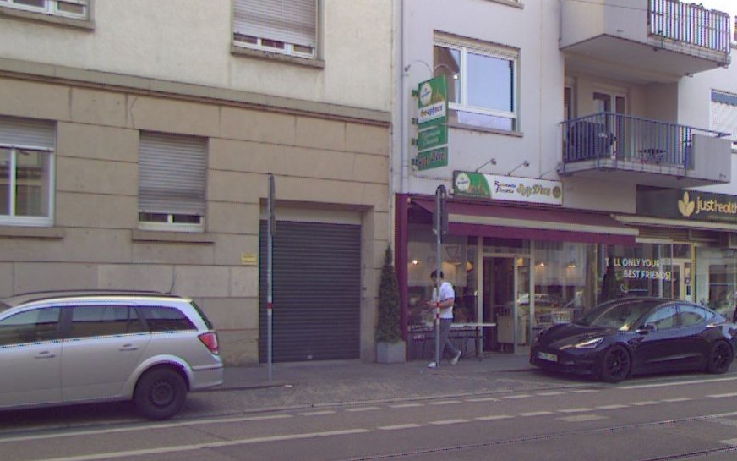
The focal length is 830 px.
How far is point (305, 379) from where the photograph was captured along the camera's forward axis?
1321cm

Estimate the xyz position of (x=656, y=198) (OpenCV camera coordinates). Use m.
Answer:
(7.29, -0.78, 20.63)

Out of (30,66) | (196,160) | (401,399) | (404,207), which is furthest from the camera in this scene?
(404,207)

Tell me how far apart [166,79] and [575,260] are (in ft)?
35.3

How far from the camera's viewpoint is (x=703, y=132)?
19463mm

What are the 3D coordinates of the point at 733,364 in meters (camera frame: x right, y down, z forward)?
(7.31, 2.57, 16.11)

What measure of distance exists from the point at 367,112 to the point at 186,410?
24.9ft

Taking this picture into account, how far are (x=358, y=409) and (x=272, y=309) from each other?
5.79m

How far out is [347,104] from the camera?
53.3 feet

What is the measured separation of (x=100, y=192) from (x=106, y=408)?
4415 mm

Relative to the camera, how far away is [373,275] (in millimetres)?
16449

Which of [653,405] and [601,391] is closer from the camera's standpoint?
[653,405]

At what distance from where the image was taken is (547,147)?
18874mm

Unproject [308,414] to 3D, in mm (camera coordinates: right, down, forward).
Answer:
(-733, 2160, 10165)

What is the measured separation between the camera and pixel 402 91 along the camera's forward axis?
17.0m

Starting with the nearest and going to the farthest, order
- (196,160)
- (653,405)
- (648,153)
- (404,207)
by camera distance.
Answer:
(653,405) < (196,160) < (404,207) < (648,153)

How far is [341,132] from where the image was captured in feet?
53.3

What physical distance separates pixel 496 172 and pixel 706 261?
9.94m

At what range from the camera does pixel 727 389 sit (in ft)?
38.5

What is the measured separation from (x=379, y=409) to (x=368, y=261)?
6265 millimetres

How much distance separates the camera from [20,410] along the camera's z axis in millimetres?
10327

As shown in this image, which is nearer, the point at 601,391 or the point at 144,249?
the point at 601,391

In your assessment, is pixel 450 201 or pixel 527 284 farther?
pixel 527 284
